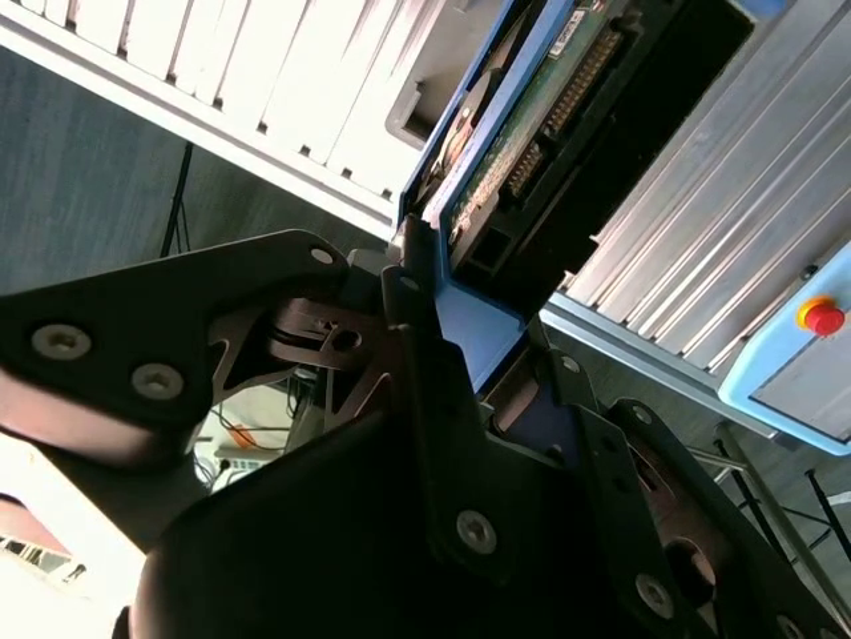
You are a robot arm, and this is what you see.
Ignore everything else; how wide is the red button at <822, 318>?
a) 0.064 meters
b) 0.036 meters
b
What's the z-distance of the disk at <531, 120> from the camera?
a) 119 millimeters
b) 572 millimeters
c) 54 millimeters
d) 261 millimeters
a
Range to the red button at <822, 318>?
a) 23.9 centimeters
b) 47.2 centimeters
b
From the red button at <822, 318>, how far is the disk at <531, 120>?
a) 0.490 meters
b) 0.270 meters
a
